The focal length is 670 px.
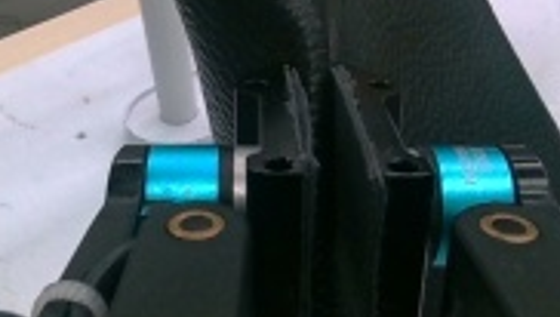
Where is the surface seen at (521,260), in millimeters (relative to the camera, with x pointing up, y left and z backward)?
(-10, -24, -70)

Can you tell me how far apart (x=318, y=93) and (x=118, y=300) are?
59mm

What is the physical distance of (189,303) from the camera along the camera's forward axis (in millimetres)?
63

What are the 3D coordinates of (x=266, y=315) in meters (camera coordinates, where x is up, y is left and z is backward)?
(-0.021, 0.002, -0.090)

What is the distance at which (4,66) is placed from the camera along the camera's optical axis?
420 mm

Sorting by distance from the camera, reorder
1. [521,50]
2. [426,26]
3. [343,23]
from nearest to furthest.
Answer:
[343,23] → [426,26] → [521,50]

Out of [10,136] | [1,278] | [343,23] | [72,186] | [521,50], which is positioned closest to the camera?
[343,23]

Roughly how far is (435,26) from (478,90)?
0.018 m

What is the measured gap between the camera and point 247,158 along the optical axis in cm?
8.7

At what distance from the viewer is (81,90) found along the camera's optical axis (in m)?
0.392

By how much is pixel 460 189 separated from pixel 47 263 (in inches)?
9.67

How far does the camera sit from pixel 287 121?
0.319ft

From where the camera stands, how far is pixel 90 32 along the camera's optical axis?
452 millimetres

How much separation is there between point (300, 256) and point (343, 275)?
0.050ft

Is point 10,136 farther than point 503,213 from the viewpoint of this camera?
Yes

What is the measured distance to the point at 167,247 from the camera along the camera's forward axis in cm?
7.1

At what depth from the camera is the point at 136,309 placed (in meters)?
0.062

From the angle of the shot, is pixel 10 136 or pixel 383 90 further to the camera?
pixel 10 136

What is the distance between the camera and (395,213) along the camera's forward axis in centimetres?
8.3

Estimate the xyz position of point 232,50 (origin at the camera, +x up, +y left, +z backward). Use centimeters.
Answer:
(2.0, 0.9, -12.1)

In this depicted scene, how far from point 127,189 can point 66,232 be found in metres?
0.233

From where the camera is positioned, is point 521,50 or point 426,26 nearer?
point 426,26
